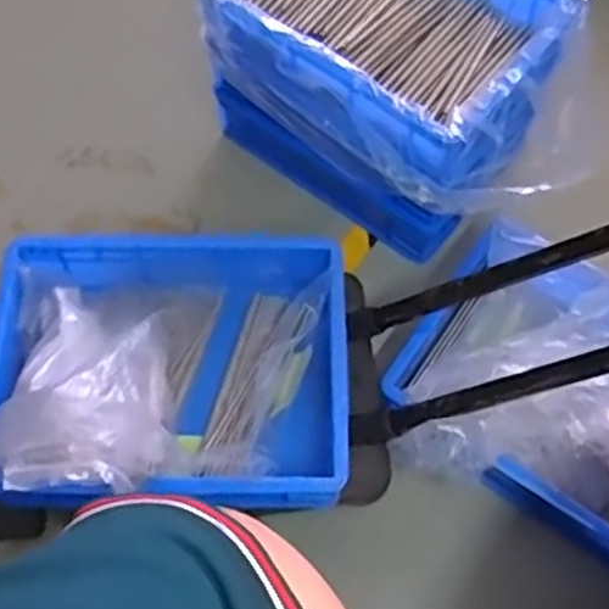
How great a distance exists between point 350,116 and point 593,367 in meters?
0.407

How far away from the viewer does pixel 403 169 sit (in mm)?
1007

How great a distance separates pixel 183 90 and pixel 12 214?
317 mm

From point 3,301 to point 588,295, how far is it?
2.284ft

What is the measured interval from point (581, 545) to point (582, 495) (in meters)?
0.062

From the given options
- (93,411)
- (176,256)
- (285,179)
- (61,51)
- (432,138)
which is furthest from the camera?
(61,51)

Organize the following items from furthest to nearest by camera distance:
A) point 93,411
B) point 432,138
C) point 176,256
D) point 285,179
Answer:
1. point 285,179
2. point 176,256
3. point 432,138
4. point 93,411

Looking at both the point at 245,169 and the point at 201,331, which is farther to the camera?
the point at 245,169

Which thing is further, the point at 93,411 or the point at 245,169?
the point at 245,169

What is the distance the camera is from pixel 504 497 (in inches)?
41.53

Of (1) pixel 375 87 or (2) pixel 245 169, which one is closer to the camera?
(1) pixel 375 87

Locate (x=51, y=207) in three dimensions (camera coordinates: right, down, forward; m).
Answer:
(-0.379, -0.145, 1.248)

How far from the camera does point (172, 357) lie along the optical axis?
1029 mm

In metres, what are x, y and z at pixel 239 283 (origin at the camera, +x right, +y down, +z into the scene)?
(-0.081, -0.027, 1.044)

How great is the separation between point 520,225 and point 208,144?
1.685 feet

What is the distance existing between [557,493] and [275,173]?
60.2 cm

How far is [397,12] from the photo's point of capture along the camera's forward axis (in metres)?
1.078

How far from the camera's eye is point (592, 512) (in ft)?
3.272

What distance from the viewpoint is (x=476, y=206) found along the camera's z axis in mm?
1003

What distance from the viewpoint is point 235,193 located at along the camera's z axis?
1.270 m

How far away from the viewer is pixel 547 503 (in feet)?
3.292

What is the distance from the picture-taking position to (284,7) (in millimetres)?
1056

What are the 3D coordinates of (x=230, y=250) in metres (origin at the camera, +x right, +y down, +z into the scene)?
(-0.090, -0.067, 1.025)
